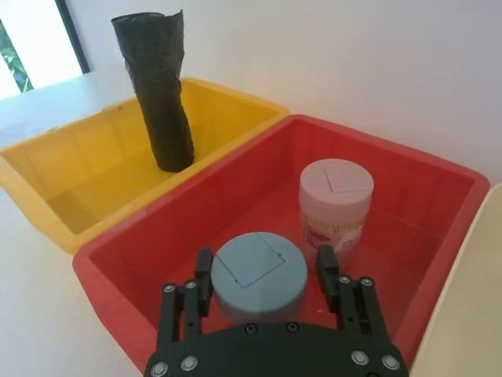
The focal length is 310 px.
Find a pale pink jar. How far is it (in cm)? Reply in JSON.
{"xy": [335, 186], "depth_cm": 20.7}
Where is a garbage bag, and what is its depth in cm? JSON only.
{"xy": [150, 37], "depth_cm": 26.6}
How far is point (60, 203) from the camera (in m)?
0.328
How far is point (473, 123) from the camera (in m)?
0.278
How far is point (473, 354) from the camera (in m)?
0.199
